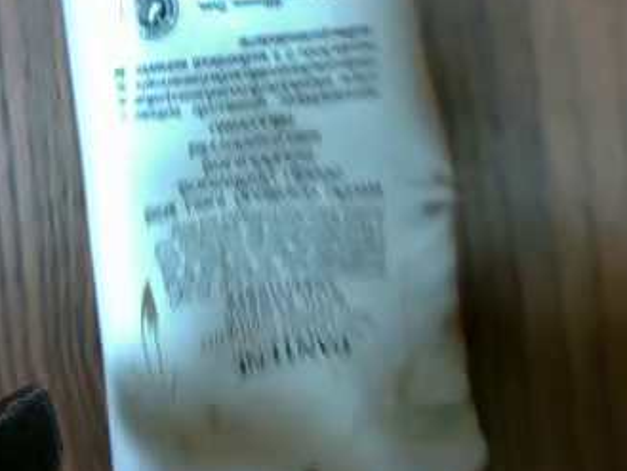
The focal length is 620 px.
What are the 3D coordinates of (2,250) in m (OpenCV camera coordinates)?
(-0.068, 0.003, 0.139)

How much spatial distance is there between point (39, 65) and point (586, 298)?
12.2 cm

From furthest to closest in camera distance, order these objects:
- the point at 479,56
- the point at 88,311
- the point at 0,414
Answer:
the point at 88,311, the point at 479,56, the point at 0,414

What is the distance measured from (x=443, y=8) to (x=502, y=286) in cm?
5.6

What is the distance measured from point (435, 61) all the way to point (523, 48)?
0.055 ft

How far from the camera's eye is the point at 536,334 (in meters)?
0.124

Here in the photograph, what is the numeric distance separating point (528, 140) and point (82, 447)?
4.66 inches

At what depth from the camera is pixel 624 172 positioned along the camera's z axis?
0.115 m

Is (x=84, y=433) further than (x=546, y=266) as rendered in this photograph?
Yes

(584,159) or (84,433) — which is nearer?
(584,159)

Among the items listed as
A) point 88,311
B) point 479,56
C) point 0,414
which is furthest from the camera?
point 88,311

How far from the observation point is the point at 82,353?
0.141m

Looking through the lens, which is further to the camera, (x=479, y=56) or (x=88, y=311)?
(x=88, y=311)

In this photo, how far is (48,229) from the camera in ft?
0.448

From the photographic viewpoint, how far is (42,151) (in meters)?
0.133

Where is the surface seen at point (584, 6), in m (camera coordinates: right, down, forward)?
(0.051, -0.043, 0.111)

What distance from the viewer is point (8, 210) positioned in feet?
0.450

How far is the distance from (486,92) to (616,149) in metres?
0.027

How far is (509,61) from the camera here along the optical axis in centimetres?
11.5

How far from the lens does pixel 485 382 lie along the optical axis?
128 mm

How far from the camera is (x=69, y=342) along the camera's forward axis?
141 mm

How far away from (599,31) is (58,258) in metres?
0.120

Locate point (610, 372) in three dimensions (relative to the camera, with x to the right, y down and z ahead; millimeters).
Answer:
(60, 28, 124)
